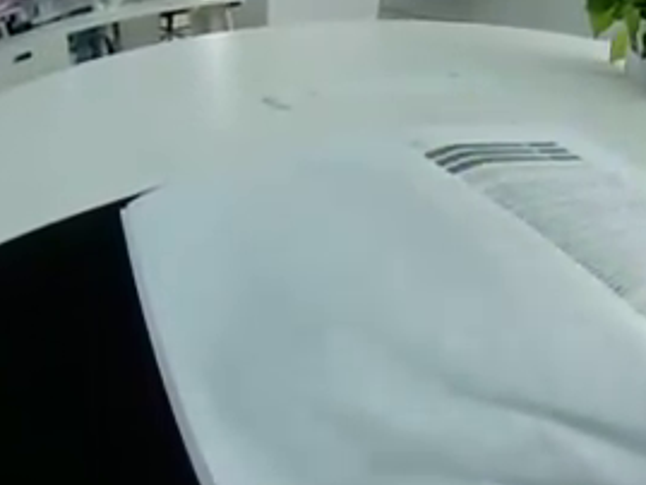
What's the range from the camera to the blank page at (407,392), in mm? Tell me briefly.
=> The estimated depth of the blank page at (407,392) from the camera is 163 mm.
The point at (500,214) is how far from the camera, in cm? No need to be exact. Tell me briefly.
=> The point at (500,214) sits 26 cm from the camera.
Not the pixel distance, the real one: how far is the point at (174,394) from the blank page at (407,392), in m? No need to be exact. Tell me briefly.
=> The 3D distance between the point at (174,394) and the blank page at (407,392) comes to 0.08 m.
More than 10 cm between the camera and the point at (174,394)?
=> Yep.
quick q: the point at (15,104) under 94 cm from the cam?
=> Yep.
